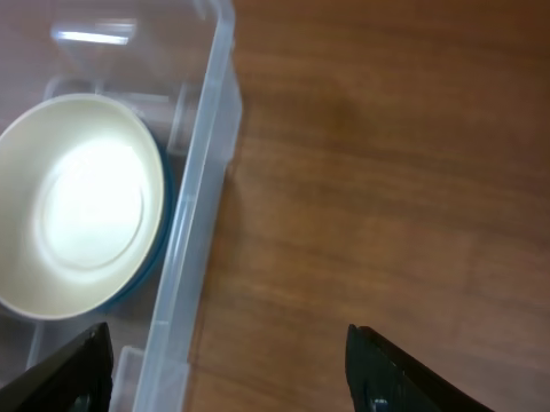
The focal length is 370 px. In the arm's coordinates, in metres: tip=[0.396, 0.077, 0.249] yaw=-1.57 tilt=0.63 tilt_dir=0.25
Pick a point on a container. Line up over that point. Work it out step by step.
Container: at (10, 53)
Where the gripper would land: (290, 291)
Error right in the image ≈ -0.276 m
Error up in the image ≈ 0.236 m
Image right, in the arm's axes = (cos(yaw), sin(yaw)) = (cos(-1.57), sin(-1.57)) = (0.001, -1.000)
Image up, in the arm's axes = (-sin(yaw), cos(yaw)) = (1.000, 0.001)
Move = error right × image right + error up × image up = -0.276 × (0.001, -1.000) + 0.236 × (1.000, 0.001) = (0.236, 0.276) m
New position = tip + move = (0.396, 0.077) + (0.236, 0.276) = (0.632, 0.353) m
Distance to move = √(0.236² + 0.276²) = 0.363 m
Lined up before moving (within 0.02 m)? 0.363 ≥ 0.02, so no
